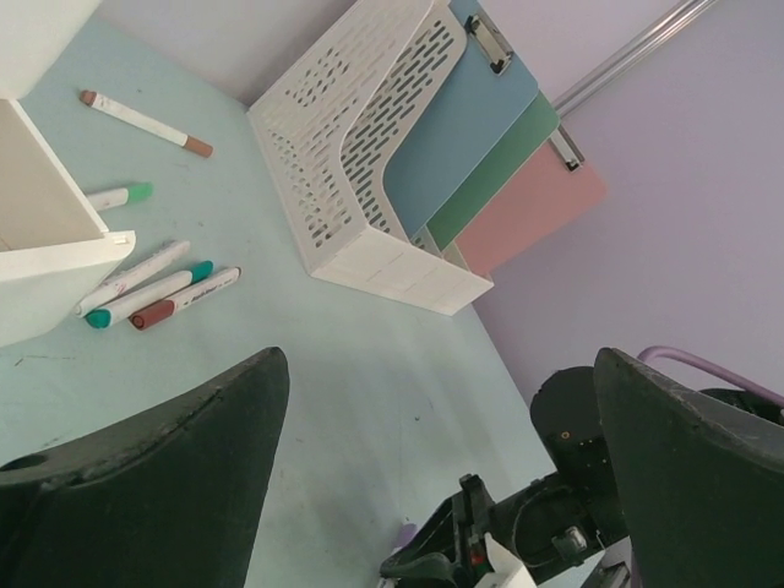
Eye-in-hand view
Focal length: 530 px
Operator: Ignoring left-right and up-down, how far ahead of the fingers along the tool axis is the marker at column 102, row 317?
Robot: approximately 0.114 m
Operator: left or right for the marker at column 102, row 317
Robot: left
